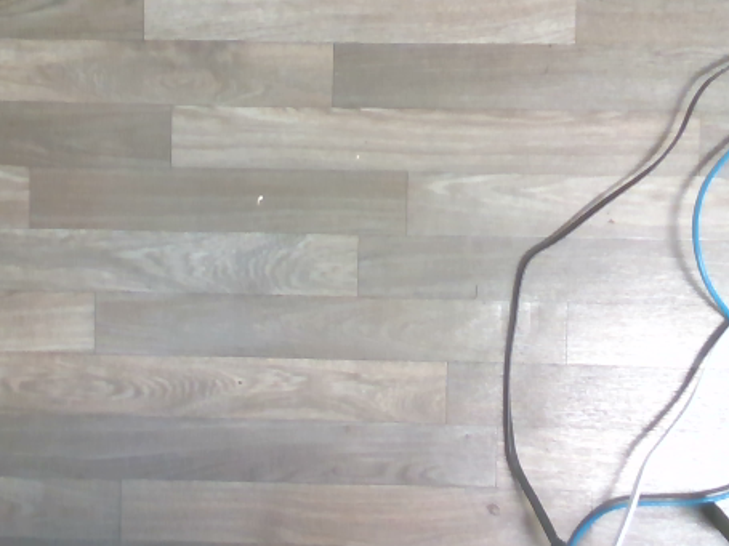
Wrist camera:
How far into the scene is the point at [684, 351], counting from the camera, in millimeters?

Depth: 1008 millimeters.

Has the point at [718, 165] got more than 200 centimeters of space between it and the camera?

nope

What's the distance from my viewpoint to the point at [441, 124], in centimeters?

It's about 99.4 centimeters away.

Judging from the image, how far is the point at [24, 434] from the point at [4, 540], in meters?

roughly 0.114 meters

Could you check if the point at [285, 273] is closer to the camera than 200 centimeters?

yep

